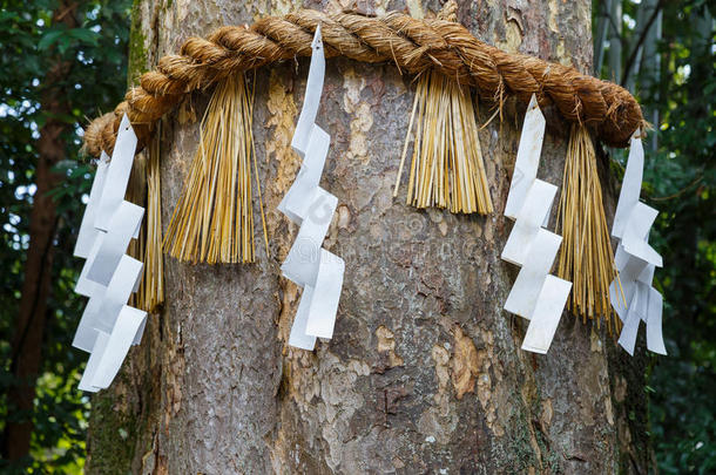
At its longest, the white paper streamer located at (311, 219) measures roughly 0.4 m.
From where the picture was taken, the twisted straw rope located at (371, 47) is about 1.5 m away.
From one end to the other, the hanging straw bundle located at (585, 233) is roughly 0.3 m.
